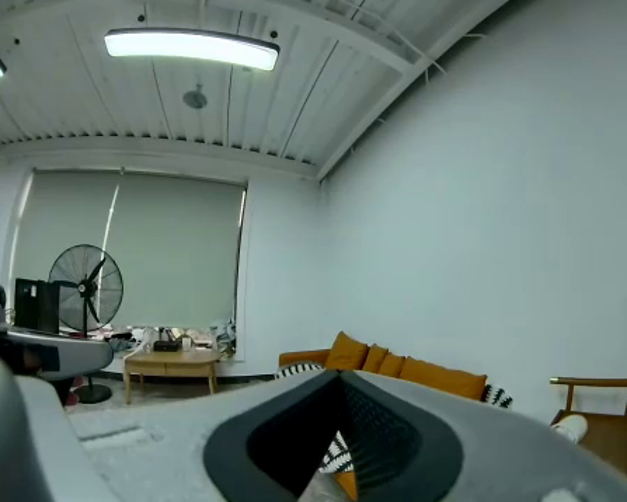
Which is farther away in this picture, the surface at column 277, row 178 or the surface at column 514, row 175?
The surface at column 277, row 178.

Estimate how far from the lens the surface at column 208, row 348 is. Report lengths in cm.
215 cm.

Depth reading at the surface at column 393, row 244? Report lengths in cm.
149 cm.

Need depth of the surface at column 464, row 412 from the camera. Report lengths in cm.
5 cm.

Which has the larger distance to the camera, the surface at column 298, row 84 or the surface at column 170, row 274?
The surface at column 170, row 274.

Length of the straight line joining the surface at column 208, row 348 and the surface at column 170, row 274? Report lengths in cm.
96 cm.

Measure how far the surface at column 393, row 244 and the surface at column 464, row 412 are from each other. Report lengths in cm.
154 cm.

